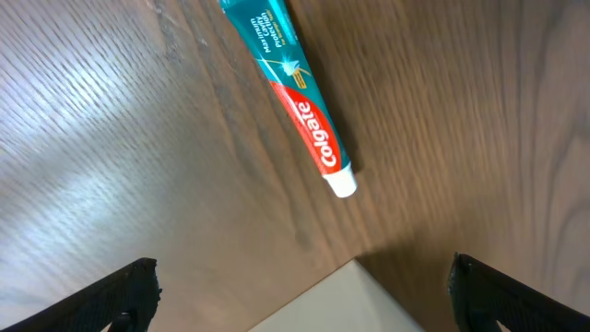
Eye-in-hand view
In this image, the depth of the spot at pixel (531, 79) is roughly 22 cm.
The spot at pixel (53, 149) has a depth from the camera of 19 cm.
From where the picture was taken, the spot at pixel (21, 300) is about 23 cm away.
